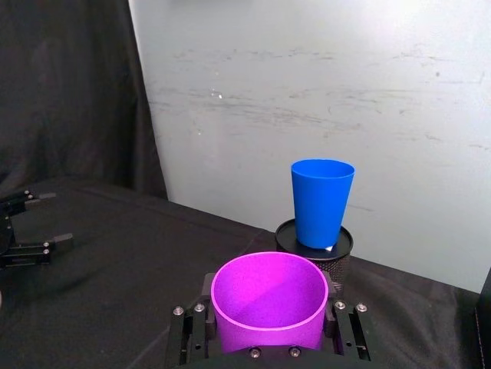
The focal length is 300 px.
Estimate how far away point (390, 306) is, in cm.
36.5
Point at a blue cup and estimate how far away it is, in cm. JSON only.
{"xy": [321, 181], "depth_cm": 27.9}
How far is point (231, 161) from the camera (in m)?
0.886
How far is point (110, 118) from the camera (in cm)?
86.8
